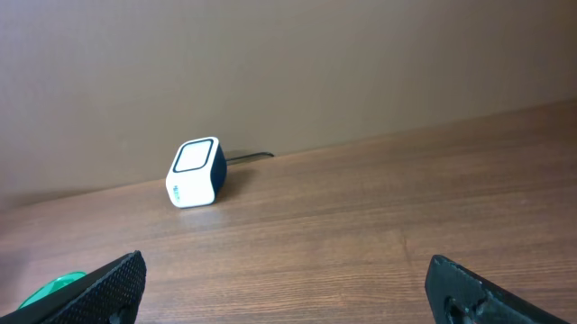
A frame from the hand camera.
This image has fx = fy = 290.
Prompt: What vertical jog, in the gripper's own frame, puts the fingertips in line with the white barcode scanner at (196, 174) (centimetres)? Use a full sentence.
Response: The TCP, moving up or down in the gripper's frame to center on the white barcode scanner at (196, 174), needs to go 16.2 cm down.

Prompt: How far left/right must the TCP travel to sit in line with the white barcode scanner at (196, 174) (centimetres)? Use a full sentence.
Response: The side-to-side move that centers the gripper on the white barcode scanner at (196, 174) is 15.8 cm left.

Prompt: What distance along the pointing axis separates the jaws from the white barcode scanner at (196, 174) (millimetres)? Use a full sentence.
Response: Counting only the direction the gripper points, the white barcode scanner at (196, 174) is ahead of the jaw tips by 382 mm.

